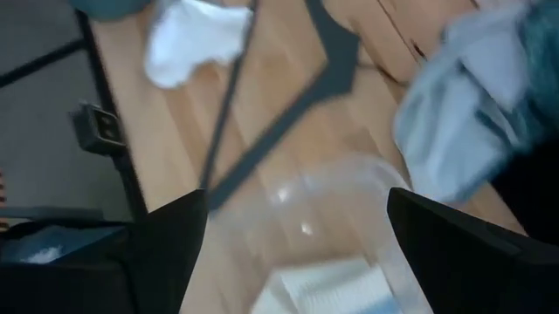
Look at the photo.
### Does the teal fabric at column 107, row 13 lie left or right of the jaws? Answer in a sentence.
To reach the teal fabric at column 107, row 13, the hand has to go left.

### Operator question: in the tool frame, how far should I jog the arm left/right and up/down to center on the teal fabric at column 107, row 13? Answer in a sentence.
To line the gripper up with the teal fabric at column 107, row 13 in its own frame, it should move 247 mm to the left and 106 mm up.

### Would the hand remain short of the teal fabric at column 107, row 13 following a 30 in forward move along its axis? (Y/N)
N.

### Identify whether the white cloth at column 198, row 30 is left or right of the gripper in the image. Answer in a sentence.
Relative to the end effector, the white cloth at column 198, row 30 falls on the left.

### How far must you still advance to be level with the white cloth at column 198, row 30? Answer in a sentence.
Along where the gripper points, the separation between its tips and the white cloth at column 198, row 30 is 275 mm.

